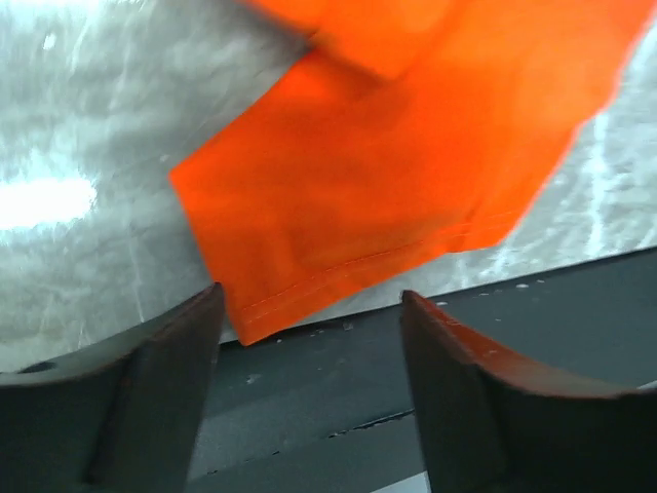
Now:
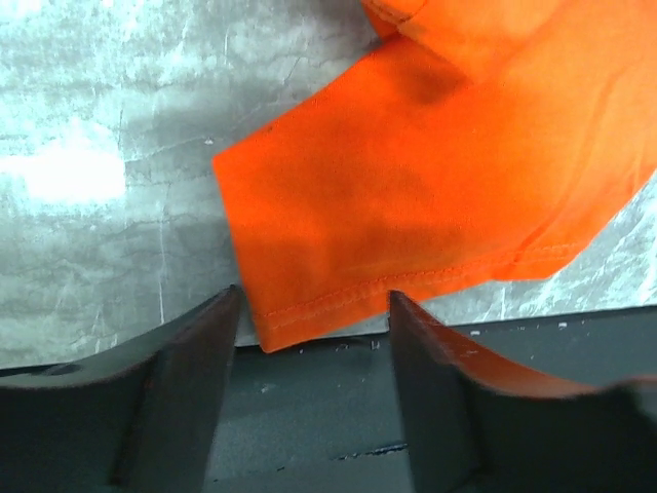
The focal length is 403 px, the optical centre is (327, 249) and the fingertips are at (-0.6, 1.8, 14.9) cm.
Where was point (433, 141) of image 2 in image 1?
[369, 132]
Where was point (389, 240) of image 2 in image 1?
[343, 229]
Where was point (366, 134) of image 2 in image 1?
[307, 133]
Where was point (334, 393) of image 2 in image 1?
[316, 376]
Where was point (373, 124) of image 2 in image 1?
[311, 124]
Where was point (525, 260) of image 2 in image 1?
[473, 231]
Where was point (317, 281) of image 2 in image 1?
[284, 273]
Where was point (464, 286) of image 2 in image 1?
[422, 261]
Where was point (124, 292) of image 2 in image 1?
[104, 306]
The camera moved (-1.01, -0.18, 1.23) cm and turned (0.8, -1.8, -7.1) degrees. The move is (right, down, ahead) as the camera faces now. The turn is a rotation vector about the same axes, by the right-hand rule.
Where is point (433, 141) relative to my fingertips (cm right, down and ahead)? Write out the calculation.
In image 1: (369, 132)
Lens distortion: small
Corrected for the turn = (369, 132) rotated by (-0.8, 1.8, 7.1) degrees = (395, 144)
Disparity in x = 395 - 433 = -38 px
Pixels from centre = 395 - 327 = 68 px
Depth = (focal length * move right - pixels from centre * move ahead) / disparity = (403 * (-1.01) - 68 * 1.23) / (-38) = (-407.03 - 83.64) / (-38) = -490.67 / (-38) = 12.9 cm
Right of the camera = (x - centre x) * depth / focal length = (433 - 327) * 12.9 / 403 = 3.4 cm
Down from the camera = (y - centre y) * depth / focal length = (141 - 249) * 12.9 / 403 = -3.5 cm
From the fingertips = (right, down, depth) - fingertips = (3.4, -3.5, 12.9) - (-0.6, 1.8, 14.9) = (4.0, -5.3, -2.0) cm
Between the fingers? no
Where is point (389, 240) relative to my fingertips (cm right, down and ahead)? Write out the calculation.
In image 1: (343, 229)
Lens distortion: small
Corrected for the turn = (343, 229) rotated by (-0.8, 1.8, 7.1) degrees = (358, 238)
Disparity in x = 358 - 389 = -31 px
Pixels from centre = 358 - 327 = 31 px
Depth = (focal length * move right - pixels from centre * move ahead) / disparity = (403 * (-1.01) - 31 * 1.23) / (-31) = (-407.03 - 38.13) / (-31) = -445.16 / (-31) = 14.4 cm
Right of the camera = (x - centre x) * depth / focal length = (389 - 327) * 14.4 / 403 = 2.2 cm
Down from the camera = (y - centre y) * depth / focal length = (240 - 249) * 14.4 / 403 = -0.3 cm
From the fingertips = (right, down, depth) - fingertips = (2.2, -0.3, 14.4) - (-0.6, 1.8, 14.9) = (2.8, -2.1, -0.5) cm
Between the fingers? maybe
